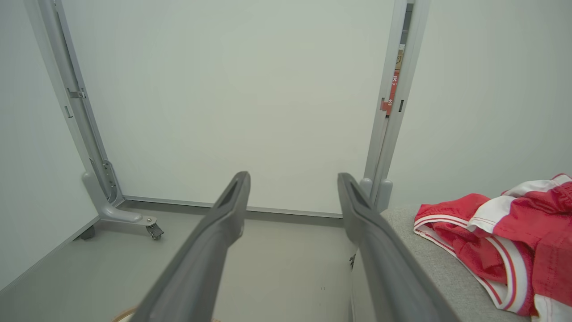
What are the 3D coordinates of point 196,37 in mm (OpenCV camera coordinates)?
(-252, -350, 615)

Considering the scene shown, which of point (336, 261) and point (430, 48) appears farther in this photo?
point (336, 261)

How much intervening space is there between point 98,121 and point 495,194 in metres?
1.379

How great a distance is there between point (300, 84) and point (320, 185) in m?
0.345

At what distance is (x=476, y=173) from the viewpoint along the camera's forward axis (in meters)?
0.680

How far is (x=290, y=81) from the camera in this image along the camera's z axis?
0.637 meters

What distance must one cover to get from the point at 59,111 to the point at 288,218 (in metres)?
0.818

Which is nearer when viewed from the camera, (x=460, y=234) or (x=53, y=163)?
(x=460, y=234)

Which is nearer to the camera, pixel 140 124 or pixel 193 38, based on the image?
pixel 193 38

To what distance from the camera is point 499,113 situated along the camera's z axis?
0.600m

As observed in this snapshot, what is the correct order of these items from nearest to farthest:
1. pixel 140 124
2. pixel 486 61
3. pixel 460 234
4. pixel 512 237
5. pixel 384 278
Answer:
pixel 384 278, pixel 512 237, pixel 460 234, pixel 486 61, pixel 140 124

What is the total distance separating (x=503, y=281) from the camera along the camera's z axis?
0.778 feet

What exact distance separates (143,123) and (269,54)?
49.0 centimetres

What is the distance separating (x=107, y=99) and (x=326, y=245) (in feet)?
2.946

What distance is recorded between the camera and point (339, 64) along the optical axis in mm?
605

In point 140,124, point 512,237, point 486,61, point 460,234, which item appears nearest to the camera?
point 512,237

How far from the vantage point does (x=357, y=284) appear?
0.438m

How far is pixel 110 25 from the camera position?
2.036 ft

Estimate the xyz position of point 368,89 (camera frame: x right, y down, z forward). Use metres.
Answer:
(0.236, -0.204, 0.623)

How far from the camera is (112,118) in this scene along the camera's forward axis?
29.42 inches

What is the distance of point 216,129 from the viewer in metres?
0.723

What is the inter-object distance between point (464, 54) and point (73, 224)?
1250mm

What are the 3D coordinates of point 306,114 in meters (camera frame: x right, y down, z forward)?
(0.066, -0.142, 0.672)
